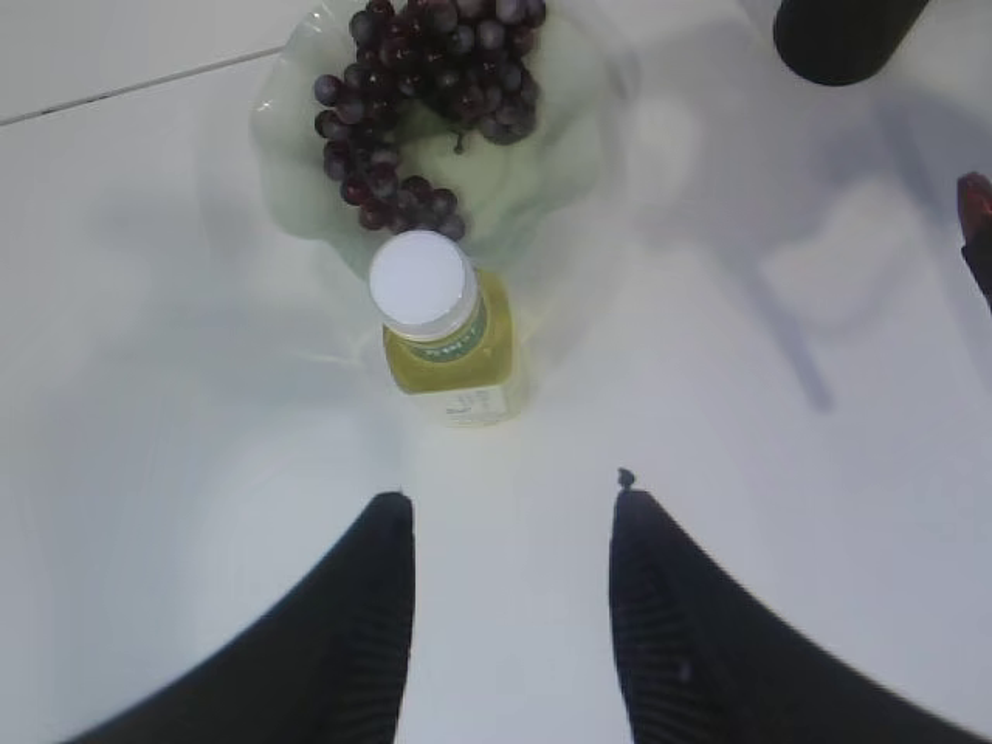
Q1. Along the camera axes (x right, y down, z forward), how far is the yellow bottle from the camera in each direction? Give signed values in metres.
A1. (-0.019, 0.005, 0.330)

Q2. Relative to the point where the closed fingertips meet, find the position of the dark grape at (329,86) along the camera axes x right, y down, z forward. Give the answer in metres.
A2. (-0.107, -0.194, 0.356)

